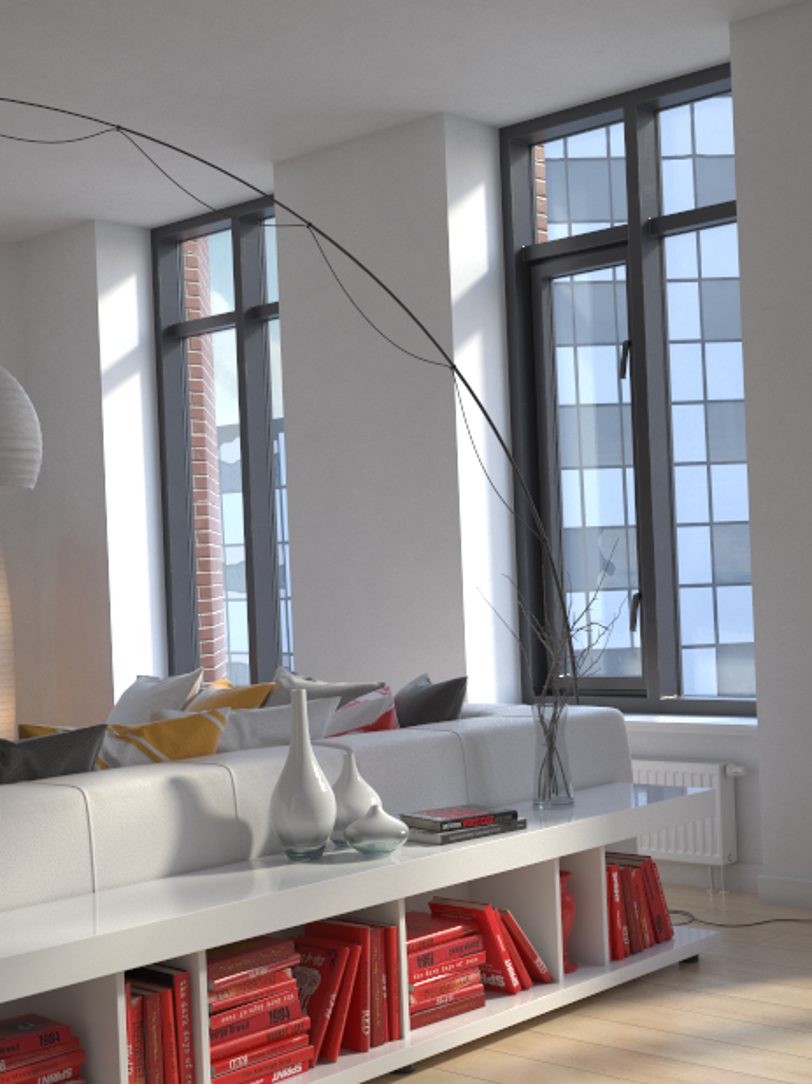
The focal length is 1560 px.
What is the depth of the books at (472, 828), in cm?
394.9
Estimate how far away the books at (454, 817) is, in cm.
393.2
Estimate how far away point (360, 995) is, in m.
3.569
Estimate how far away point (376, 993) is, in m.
3.634
